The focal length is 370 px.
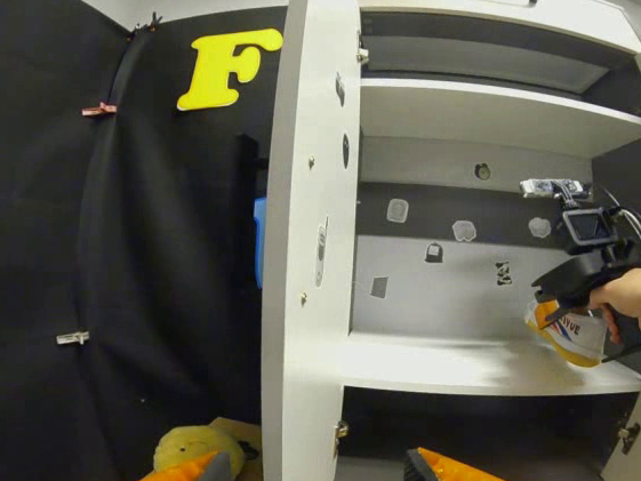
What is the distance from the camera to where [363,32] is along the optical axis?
1.753 ft

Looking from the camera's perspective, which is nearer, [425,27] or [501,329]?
[425,27]

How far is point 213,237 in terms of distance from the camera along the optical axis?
87.4 centimetres

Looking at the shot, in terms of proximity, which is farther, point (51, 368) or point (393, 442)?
point (51, 368)

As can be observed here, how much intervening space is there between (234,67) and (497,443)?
1160 mm

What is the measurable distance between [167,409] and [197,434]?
1.279ft

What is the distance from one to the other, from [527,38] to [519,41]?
0.021 metres

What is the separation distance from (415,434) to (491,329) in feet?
0.929

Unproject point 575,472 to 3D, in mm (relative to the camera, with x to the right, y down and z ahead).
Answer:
(419, 402, 363)

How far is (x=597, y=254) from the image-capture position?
33.3cm

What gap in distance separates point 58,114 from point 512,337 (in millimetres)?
1223

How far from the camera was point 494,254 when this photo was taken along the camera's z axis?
668 mm

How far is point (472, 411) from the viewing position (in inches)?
24.76

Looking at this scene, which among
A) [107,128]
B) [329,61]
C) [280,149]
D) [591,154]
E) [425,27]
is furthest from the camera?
[107,128]

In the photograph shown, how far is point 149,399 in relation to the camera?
86.0cm

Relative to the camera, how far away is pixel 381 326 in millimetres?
707

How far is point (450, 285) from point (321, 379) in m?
0.456

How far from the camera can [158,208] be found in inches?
34.56

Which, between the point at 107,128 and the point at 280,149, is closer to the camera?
the point at 280,149

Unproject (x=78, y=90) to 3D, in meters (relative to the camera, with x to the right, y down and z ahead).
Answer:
(-0.650, -0.494, 0.763)

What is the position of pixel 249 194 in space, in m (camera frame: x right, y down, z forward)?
(-0.171, -0.128, 0.870)

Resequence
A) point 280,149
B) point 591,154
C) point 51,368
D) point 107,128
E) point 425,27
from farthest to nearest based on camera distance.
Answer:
point 107,128, point 51,368, point 591,154, point 425,27, point 280,149

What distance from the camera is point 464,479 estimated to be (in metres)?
0.100
